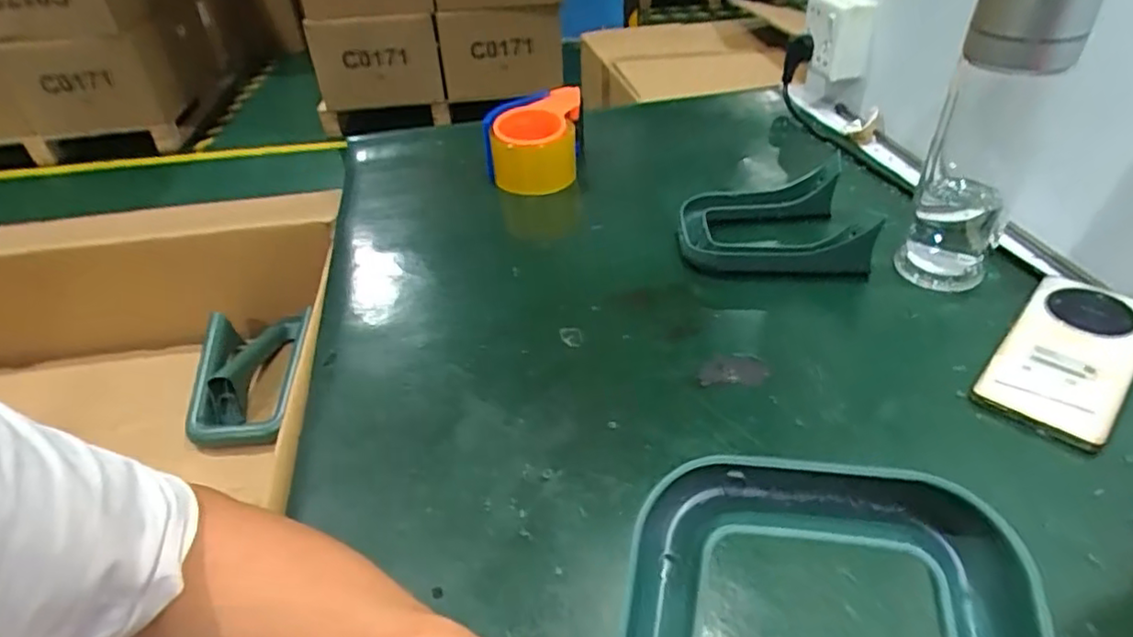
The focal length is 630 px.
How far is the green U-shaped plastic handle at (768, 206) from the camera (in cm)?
58.0
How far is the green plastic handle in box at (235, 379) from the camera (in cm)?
65.9
